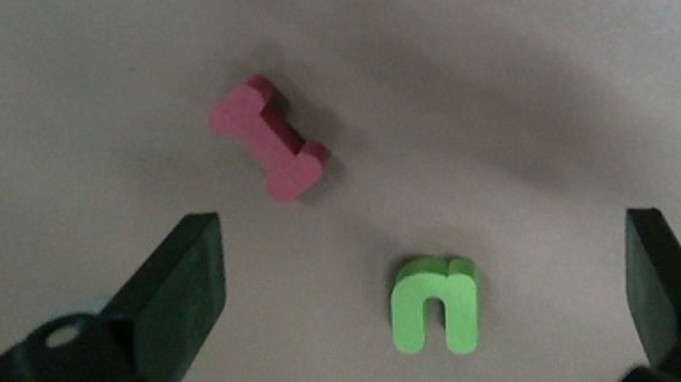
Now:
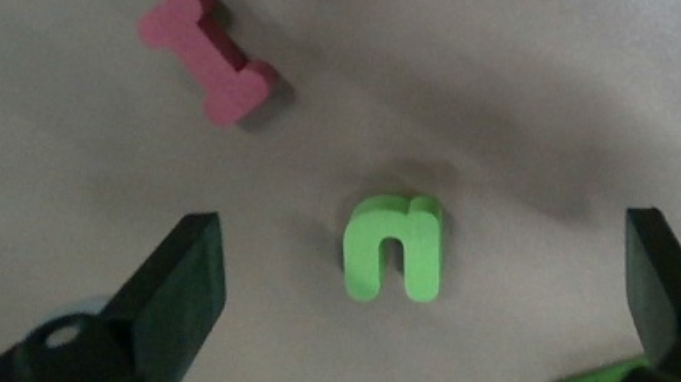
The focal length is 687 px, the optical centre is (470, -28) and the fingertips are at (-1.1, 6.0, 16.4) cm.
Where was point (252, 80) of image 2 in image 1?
[308, 161]
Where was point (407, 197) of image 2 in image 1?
[446, 259]
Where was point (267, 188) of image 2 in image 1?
[323, 254]
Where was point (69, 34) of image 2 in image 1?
[148, 122]
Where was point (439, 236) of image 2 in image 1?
[476, 294]
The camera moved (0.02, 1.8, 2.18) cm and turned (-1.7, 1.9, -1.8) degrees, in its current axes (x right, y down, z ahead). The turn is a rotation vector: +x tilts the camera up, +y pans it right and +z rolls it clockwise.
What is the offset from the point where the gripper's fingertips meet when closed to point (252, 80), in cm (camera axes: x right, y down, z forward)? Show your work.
Match in image 1: (308, 161)
Lens distortion: small
Corrected for the turn = (308, 161) rotated by (1.7, -1.9, 1.8) degrees = (280, 135)
Parallax in y = 135 − 80 = 55 px
Pixels from centre = 135 − (-28) = 163 px
Depth = (focal length × move down − pixels from centre × move ahead) ÷ parallax = (687 × 1.8 − 163 × 2.18) ÷ 55 = (1236.6 − 355.34) ÷ 55 = 881.26 ÷ 55 = 16.0 cm
Right of the camera = (x − centre x) × depth ÷ focal length = (252 − 470) × 16.0 ÷ 687 = -5.1 cm
Down from the camera = (y − centre y) × depth ÷ focal length = (80 − (-28)) × 16.0 ÷ 687 = 2.5 cm
From the fingertips = (right, down, depth) − fingertips = (-5.1, 2.5, 16.0) − (-1.1, 6.0, 16.4) = (-4.0, -3.5, -0.4) cm
Between the fingers? no
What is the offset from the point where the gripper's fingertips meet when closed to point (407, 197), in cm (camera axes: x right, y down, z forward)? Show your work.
Match in image 1: (446, 259)
Lens distortion: small
Corrected for the turn = (446, 259) rotated by (1.7, -1.9, 1.8) degrees = (415, 235)
Parallax in y = 235 − 197 = 38 px
Pixels from centre = 235 − (-28) = 263 px
Depth = (focal length × move down − pixels from centre × move ahead) ÷ parallax = (687 × 1.8 − 263 × 2.18) ÷ 38 = (1236.6 − 573.34) ÷ 38 = 663.26 ÷ 38 = 17.5 cm
Right of the camera = (x − centre x) × depth ÷ focal length = (407 − 470) × 17.5 ÷ 687 = -1.6 cm
Down from the camera = (y − centre y) × depth ÷ focal length = (197 − (-28)) × 17.5 ÷ 687 = 5.7 cm
From the fingertips = (right, down, depth) − fingertips = (-1.6, 5.7, 17.5) − (-1.1, 6.0, 16.4) = (-0.5, -0.3, 1.1) cm
Between the fingers? maybe
